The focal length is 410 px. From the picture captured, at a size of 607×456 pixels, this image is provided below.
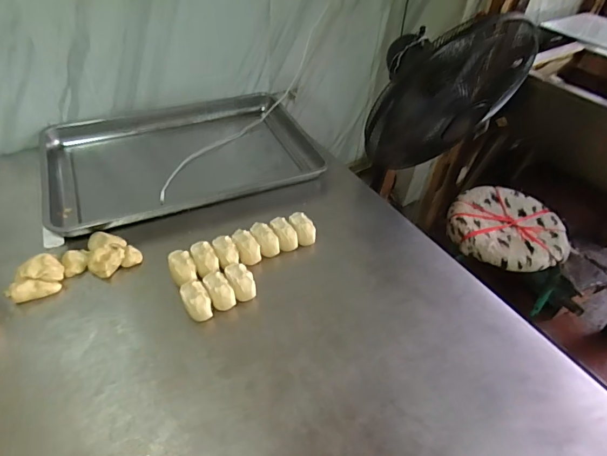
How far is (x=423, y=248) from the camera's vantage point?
2.767ft

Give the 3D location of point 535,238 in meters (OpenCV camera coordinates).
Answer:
(0.633, 0.029, 1.107)

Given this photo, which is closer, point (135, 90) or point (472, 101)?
point (472, 101)

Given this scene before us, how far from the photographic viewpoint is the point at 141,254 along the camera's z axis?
2.592 feet

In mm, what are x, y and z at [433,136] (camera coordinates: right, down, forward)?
(317, -224, 991)

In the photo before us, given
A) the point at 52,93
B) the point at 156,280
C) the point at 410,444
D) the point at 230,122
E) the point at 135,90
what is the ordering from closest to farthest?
the point at 410,444 → the point at 156,280 → the point at 52,93 → the point at 135,90 → the point at 230,122

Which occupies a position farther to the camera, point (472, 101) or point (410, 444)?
point (472, 101)

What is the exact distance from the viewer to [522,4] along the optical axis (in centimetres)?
112.0

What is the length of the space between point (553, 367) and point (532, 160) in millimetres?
1439

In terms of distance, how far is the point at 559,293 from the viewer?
1.343 metres

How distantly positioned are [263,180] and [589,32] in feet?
5.430

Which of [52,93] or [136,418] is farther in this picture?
[52,93]

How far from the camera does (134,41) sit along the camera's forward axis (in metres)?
0.989

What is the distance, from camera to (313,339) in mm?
666

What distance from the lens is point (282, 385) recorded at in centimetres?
60.6

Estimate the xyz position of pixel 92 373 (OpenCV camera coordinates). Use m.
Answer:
(-0.320, 0.219, 0.613)

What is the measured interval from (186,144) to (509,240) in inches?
37.39

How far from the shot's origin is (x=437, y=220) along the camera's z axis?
170.1cm

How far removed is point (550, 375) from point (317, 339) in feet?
1.281

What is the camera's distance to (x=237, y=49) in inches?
44.88

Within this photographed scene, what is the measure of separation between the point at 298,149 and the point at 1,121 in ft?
2.352

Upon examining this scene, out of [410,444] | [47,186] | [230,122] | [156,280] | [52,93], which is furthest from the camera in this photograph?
[230,122]

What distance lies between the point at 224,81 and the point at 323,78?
13.58 inches
